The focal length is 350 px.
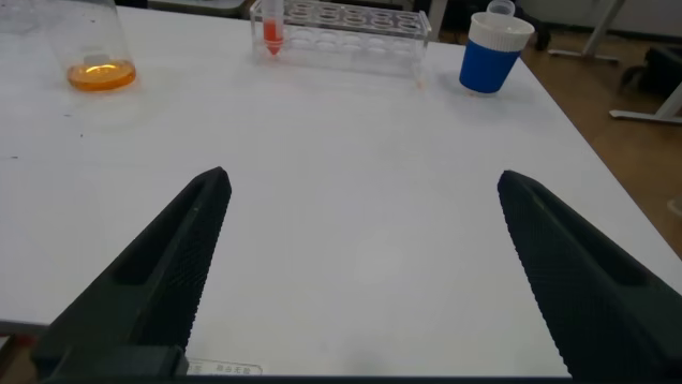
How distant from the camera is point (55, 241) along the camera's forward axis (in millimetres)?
258

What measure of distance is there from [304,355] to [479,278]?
146 mm

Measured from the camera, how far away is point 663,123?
2.064 metres

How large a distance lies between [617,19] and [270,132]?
419.0 cm

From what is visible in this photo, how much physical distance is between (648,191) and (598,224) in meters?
1.688

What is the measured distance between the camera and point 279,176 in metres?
0.334

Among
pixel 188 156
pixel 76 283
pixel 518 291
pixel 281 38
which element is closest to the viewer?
pixel 76 283

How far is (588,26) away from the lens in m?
3.232

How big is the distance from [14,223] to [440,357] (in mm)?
332

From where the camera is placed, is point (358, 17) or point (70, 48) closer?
point (70, 48)

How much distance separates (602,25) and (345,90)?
119.36 inches

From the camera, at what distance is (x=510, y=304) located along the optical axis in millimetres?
256

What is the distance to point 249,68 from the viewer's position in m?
0.490

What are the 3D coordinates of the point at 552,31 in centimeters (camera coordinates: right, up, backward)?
(195.7, 148.1, -321.3)

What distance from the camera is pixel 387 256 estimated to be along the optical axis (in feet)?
0.907

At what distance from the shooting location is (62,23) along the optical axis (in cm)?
35.6

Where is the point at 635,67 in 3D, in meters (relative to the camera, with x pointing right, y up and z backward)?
(2.142, 0.909, -2.532)

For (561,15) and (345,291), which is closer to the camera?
(345,291)

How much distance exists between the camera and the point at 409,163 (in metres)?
0.366

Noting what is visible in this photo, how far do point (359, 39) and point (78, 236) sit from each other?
0.428 meters

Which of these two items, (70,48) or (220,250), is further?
(70,48)

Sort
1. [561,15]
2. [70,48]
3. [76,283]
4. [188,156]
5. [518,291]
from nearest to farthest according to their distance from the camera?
[76,283]
[518,291]
[188,156]
[70,48]
[561,15]

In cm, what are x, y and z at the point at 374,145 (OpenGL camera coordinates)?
(3.7, 5.1, -38.5)
